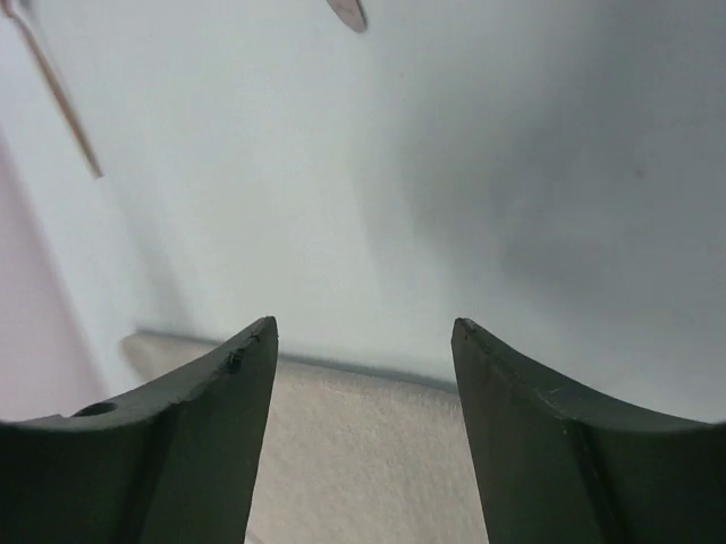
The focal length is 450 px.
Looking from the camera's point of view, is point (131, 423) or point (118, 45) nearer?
point (131, 423)

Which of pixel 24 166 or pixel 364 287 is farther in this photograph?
pixel 24 166

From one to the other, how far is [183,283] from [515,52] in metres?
0.35

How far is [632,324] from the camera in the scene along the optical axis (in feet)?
0.47

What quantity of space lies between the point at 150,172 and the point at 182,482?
364 mm

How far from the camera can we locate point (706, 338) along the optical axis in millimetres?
130

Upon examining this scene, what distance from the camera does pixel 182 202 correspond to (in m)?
0.36

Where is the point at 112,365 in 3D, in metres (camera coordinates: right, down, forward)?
(-0.450, 0.177, 0.779)

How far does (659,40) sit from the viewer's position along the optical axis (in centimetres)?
11.7

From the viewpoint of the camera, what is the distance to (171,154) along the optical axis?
1.118 feet

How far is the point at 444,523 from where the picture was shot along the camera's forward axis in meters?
0.24

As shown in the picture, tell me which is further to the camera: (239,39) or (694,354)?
(239,39)

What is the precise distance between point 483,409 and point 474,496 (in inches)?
5.48

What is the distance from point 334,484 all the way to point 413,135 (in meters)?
0.26

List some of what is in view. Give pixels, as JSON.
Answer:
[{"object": "knife", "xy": [346, 11]}]

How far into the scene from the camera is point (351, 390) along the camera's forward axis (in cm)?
26.6

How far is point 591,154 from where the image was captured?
13.7 centimetres

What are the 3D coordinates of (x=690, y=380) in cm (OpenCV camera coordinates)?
(10.2, 3.6, 13.6)
